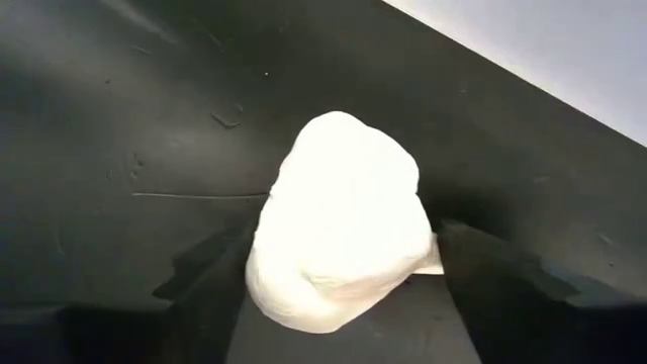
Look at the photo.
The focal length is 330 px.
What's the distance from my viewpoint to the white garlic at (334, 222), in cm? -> 9.5 centimeters
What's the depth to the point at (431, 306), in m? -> 0.124 meters
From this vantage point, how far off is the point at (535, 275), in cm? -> 6.8 centimeters
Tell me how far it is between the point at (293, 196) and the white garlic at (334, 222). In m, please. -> 0.015 meters
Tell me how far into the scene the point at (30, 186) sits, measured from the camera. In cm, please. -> 14.5 centimeters
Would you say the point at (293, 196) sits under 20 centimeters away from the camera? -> yes
